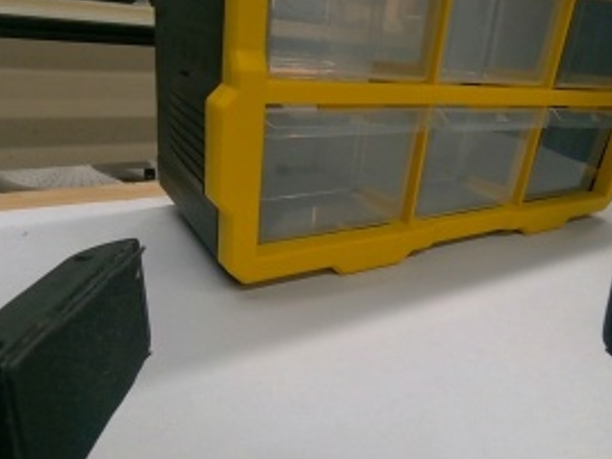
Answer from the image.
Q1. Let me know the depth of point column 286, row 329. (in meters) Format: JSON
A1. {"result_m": 0.258}

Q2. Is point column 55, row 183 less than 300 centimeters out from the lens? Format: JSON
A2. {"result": true}

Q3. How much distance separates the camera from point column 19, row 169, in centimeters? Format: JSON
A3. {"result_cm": 127.9}

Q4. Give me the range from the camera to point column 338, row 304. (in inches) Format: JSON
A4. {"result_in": 11.1}

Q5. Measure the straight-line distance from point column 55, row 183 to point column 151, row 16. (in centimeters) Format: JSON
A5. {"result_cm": 50.5}

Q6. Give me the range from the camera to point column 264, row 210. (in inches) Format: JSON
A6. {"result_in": 11.2}

